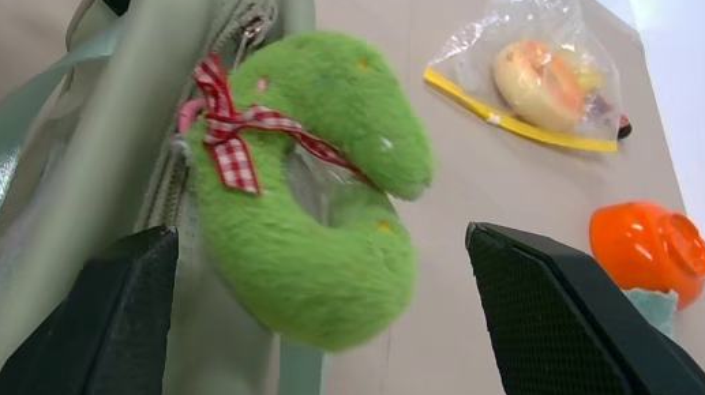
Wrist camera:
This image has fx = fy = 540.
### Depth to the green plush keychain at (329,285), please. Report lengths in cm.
9.7 centimetres

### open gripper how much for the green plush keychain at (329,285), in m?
0.048 metres

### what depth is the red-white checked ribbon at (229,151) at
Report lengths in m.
0.111 metres

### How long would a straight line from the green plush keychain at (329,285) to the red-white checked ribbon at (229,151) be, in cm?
3.4 centimetres

